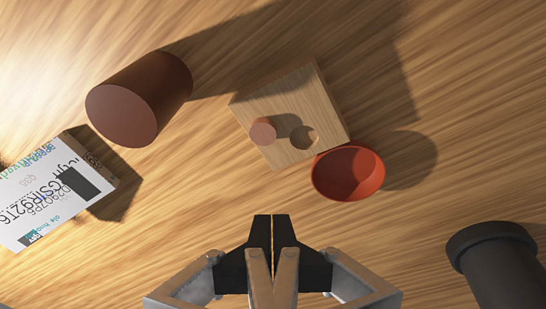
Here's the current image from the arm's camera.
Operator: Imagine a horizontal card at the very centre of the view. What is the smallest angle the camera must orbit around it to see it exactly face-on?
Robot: 36 deg
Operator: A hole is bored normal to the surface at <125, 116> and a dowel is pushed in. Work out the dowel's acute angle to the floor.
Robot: 90 deg
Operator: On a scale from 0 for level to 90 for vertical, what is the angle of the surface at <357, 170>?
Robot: 0 deg
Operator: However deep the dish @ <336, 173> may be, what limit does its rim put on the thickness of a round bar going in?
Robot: 7 centimetres
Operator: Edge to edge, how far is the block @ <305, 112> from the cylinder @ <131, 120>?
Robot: 4 centimetres
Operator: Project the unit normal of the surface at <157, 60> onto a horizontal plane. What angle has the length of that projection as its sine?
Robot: 90 deg
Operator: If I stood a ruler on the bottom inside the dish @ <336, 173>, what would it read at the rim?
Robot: 2 centimetres
